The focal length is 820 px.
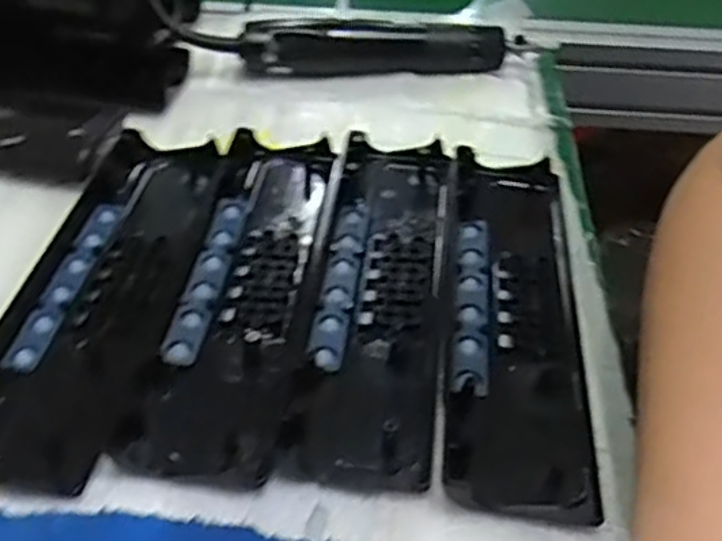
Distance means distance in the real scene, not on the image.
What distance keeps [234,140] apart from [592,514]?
1.007ft

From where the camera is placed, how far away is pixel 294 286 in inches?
16.66

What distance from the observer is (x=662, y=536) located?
307mm

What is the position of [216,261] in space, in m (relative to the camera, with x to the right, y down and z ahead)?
(-0.078, -0.005, 0.442)

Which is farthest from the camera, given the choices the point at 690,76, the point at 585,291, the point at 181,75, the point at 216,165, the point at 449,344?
the point at 690,76

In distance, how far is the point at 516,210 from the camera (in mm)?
498

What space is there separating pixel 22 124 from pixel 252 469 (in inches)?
11.31

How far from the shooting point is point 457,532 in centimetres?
32.8

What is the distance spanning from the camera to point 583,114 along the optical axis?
0.72 metres

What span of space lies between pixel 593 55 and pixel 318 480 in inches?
19.09

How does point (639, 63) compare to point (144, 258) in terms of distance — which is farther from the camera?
point (639, 63)

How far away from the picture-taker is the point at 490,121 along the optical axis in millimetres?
573

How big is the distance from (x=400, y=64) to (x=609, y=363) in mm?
299

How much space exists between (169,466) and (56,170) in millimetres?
224

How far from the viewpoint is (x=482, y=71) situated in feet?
2.00

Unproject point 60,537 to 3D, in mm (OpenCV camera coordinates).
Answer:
(-117, 104, 316)

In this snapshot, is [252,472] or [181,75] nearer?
[252,472]

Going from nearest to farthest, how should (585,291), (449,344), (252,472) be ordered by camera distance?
(252,472), (449,344), (585,291)

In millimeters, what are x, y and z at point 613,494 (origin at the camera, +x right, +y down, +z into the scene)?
(109, 97, 354)

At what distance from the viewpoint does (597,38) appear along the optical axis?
2.244ft

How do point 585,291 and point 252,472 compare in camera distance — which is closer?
point 252,472

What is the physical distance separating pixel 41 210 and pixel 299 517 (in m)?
0.24

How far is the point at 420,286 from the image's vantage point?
0.43m
